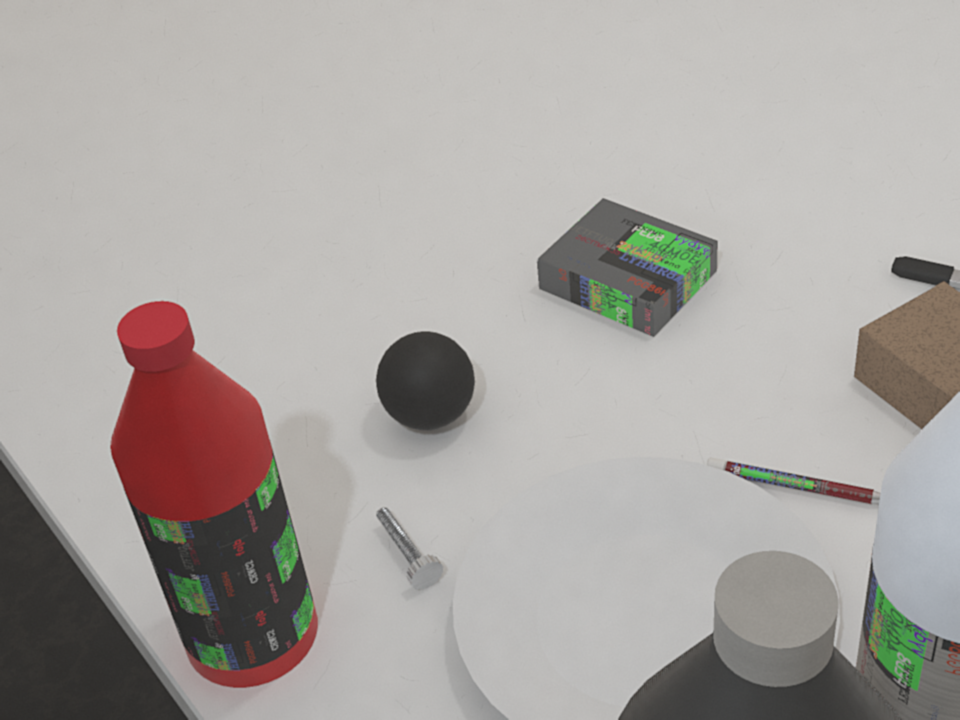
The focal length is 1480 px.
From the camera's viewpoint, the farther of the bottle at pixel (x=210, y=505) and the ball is the ball.
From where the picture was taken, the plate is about 757 millimetres away.
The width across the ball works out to 55 millimetres.
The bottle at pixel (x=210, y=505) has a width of 67 millimetres.
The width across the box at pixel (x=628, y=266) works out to 92 millimetres.
